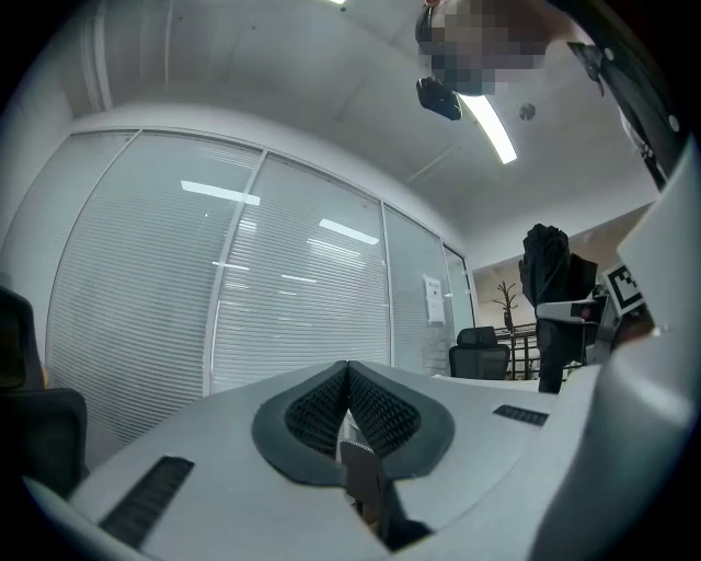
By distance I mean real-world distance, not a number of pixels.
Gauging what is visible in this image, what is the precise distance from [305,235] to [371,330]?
69.7cm

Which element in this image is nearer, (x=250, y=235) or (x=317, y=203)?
(x=250, y=235)

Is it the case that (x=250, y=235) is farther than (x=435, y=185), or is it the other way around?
(x=435, y=185)

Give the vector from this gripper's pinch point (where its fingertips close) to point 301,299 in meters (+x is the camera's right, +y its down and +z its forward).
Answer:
(-0.235, 0.046, 0.699)

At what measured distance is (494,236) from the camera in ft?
6.755

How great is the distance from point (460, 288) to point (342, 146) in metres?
2.248

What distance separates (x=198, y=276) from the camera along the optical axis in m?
0.571

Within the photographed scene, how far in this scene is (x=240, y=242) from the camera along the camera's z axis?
0.708 metres

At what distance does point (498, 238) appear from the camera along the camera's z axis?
6.559 ft

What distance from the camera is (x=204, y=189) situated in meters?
0.644

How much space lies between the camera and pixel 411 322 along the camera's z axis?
3.968ft

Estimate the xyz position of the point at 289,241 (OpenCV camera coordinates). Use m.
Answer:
(-0.309, -0.206, 0.851)

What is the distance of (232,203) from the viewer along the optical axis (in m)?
0.720

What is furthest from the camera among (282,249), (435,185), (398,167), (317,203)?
(435,185)

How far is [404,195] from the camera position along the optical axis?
1708 mm

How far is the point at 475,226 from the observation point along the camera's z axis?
2.343m

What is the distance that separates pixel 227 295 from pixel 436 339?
5.178ft

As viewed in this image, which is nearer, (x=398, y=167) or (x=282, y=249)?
(x=282, y=249)

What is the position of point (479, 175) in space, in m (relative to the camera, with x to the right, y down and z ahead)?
(2.179, -1.720, 2.025)

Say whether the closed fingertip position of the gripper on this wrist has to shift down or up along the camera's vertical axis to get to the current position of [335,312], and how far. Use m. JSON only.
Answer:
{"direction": "down", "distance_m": 0.127}

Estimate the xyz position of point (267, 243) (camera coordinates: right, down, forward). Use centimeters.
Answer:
(-40.3, -18.4, 78.4)

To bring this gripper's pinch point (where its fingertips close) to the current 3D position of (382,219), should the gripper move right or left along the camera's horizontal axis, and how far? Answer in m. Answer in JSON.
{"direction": "right", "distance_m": 0.294}

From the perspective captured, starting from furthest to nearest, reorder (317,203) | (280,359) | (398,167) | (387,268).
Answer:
(398,167) → (387,268) → (317,203) → (280,359)

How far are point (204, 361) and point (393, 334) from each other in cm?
106.0

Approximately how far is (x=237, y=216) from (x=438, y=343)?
177.9 cm

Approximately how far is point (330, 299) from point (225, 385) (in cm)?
64.4

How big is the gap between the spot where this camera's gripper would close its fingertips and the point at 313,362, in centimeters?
75.5
